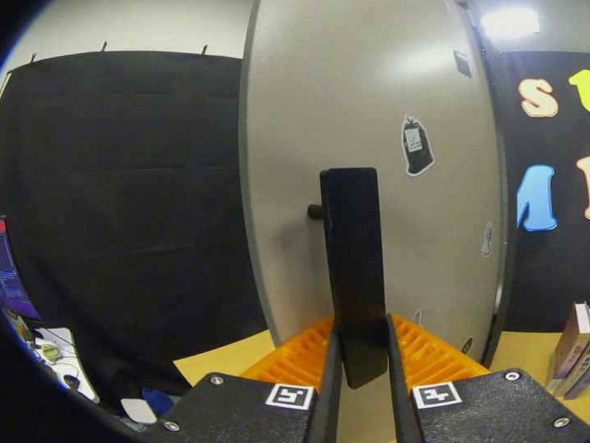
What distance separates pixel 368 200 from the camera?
4.69 inches

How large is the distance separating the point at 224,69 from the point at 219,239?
3.029 feet

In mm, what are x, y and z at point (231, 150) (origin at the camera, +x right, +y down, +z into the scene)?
(-307, -363, 1190)

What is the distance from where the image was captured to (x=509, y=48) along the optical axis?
0.693 m

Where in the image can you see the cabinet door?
(370, 125)

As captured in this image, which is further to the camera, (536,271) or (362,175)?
(536,271)

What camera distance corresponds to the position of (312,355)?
112 mm

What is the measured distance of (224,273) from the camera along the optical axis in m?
1.204

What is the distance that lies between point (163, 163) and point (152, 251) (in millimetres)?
417

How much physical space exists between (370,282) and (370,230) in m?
0.030

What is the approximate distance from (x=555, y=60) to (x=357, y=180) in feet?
4.406

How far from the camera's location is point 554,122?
1.992 feet

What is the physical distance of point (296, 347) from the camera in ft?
0.387

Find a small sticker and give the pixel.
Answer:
(417, 145)

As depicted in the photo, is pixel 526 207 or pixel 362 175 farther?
pixel 526 207

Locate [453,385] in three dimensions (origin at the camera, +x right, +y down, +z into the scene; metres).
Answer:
(0.046, 0.066, 0.063)

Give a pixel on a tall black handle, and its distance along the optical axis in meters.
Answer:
[353, 257], 0.120 meters

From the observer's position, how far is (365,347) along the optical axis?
0.128 meters

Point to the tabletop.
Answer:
[221,360]

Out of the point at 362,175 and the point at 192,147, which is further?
the point at 192,147

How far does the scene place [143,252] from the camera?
1021 millimetres
